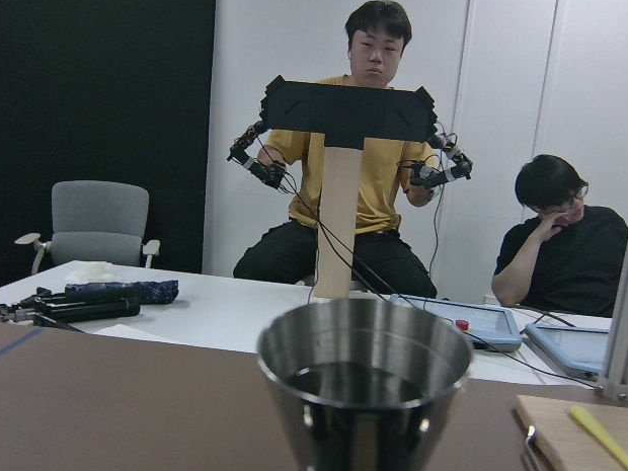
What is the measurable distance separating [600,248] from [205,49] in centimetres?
188.8

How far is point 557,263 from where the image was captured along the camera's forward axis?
1.680 metres

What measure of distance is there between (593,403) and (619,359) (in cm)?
6.6

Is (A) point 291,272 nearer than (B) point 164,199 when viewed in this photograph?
Yes

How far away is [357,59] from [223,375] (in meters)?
1.174

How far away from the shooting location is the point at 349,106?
1.158 m

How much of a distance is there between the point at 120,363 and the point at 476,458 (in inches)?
16.75

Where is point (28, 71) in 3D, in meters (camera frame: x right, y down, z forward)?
(-1.369, -0.789, 2.269)

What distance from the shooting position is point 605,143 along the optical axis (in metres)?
2.354

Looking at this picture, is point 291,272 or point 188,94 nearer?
point 291,272

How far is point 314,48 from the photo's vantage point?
7.721 feet

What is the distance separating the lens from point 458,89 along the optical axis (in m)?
2.348

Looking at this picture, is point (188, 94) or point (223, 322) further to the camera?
point (188, 94)

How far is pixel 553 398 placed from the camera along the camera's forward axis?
0.571 meters

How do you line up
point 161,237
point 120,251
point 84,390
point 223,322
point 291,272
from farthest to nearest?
point 161,237 → point 120,251 → point 291,272 → point 223,322 → point 84,390

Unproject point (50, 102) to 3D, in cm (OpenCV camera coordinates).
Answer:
(-128.0, -64.4, 229.5)

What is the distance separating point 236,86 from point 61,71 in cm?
82.8

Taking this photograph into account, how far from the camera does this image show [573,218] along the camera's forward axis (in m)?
1.679

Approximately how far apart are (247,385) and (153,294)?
1.922 feet

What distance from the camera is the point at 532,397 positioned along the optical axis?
1.797 feet

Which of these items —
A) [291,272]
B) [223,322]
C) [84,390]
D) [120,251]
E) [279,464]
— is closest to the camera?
[279,464]

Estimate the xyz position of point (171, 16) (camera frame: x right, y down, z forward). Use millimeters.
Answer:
(-664, -1022, 2210)

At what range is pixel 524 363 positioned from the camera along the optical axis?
936mm
